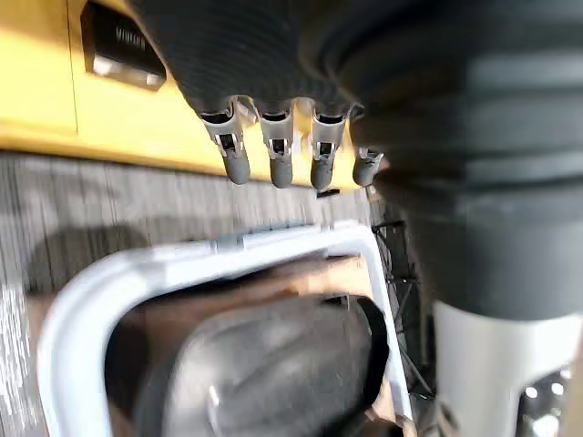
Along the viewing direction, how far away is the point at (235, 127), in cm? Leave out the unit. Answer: 12.8
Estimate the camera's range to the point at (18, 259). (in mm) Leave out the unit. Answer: 453
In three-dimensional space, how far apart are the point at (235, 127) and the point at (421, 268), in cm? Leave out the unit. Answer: 10.2
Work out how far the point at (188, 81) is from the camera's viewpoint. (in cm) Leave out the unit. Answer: 8.5
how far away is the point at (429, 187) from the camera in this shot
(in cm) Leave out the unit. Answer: 5.7
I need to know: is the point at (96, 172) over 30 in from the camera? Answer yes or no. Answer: no
